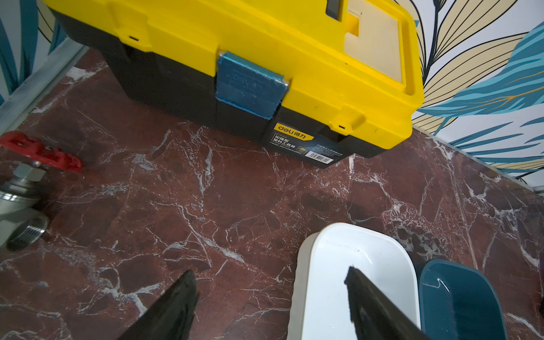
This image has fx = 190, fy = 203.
Operator: Gripper needs to go left or right to reach the red handle located at [68, 159]?
Robot: left
Operator: Along the tool's pointing axis, how far past the tip is the red handle located at [68, 159], in centimeters?
Robot: ~12 cm
